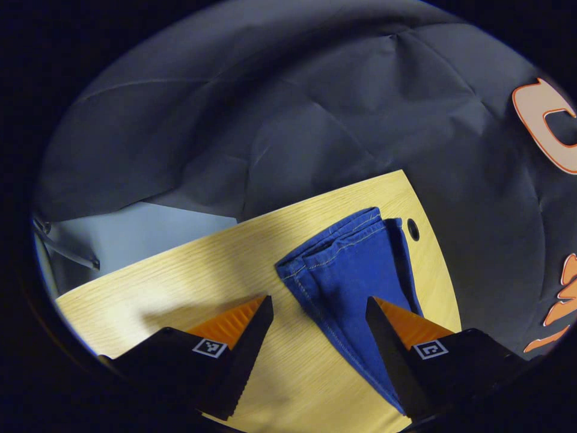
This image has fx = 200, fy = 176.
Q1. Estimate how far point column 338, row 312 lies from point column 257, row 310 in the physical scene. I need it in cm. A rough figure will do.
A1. Approximately 10 cm

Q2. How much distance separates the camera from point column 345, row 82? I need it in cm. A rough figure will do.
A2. Approximately 34 cm

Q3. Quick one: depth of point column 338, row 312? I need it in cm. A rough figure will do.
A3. Approximately 18 cm

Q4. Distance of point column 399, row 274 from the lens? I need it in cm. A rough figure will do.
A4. Approximately 25 cm

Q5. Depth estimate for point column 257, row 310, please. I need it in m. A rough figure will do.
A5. Approximately 0.12 m

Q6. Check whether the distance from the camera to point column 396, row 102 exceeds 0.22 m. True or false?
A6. True

